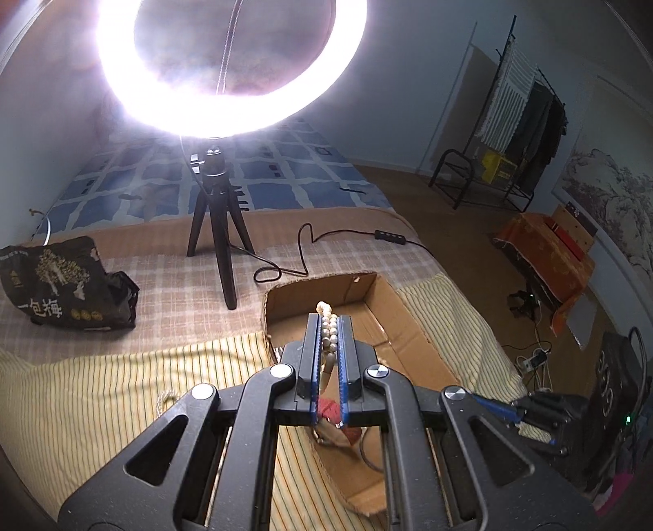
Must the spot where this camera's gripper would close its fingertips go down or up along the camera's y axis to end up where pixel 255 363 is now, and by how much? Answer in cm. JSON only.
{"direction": "down", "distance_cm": 8.9}

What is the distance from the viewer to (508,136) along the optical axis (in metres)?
1.512

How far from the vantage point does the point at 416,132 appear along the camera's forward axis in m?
1.776

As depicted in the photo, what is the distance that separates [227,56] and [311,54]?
8.2 cm

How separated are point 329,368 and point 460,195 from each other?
1.894 meters

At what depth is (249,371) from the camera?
0.864 feet

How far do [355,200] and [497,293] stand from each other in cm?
97.3

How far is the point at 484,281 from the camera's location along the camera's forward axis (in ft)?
3.737

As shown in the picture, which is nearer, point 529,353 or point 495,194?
point 529,353

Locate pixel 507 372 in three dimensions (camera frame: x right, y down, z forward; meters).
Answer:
(0.326, 0.206, 0.333)

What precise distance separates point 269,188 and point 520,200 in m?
3.238

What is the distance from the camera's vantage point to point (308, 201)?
599mm

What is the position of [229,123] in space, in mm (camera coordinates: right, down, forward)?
(-97, -134, 211)

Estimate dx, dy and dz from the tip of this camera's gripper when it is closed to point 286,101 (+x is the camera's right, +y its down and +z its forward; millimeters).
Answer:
(-41, -194, 88)

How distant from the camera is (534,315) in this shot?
3.150 feet

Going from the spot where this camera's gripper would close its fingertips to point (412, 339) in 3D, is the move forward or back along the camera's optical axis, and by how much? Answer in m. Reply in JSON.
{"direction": "forward", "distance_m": 0.170}

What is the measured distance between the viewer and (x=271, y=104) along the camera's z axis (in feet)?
0.706

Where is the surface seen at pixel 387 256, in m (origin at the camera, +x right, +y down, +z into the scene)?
(0.121, -0.003, 0.489)

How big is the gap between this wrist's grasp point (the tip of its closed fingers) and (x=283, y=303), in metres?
0.187

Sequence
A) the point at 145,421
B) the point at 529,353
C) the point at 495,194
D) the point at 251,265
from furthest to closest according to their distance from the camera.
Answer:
the point at 495,194 → the point at 529,353 → the point at 251,265 → the point at 145,421

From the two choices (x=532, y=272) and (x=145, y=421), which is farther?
(x=532, y=272)

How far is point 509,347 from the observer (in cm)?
81.9

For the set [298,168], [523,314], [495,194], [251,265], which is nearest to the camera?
[251,265]

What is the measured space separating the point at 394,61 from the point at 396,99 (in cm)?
31.1

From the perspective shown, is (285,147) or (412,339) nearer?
(412,339)

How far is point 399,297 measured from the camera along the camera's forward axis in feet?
1.050

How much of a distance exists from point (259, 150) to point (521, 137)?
221.9 cm
